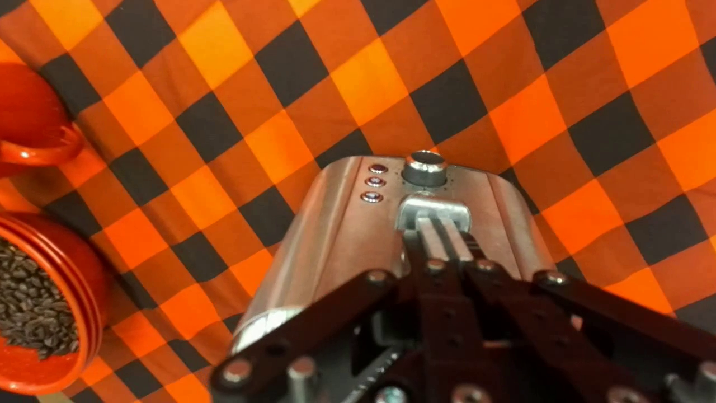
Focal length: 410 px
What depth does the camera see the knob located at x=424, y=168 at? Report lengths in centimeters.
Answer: About 21.8 centimeters
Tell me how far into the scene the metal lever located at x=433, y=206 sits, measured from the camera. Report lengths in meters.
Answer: About 0.176 meters
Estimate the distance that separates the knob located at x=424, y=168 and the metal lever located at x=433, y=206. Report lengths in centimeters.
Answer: About 4.7 centimeters
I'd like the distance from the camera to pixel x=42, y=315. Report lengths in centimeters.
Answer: About 34.5 centimeters
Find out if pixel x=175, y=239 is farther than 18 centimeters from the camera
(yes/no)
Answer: Yes
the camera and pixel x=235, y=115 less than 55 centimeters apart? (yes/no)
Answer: Yes
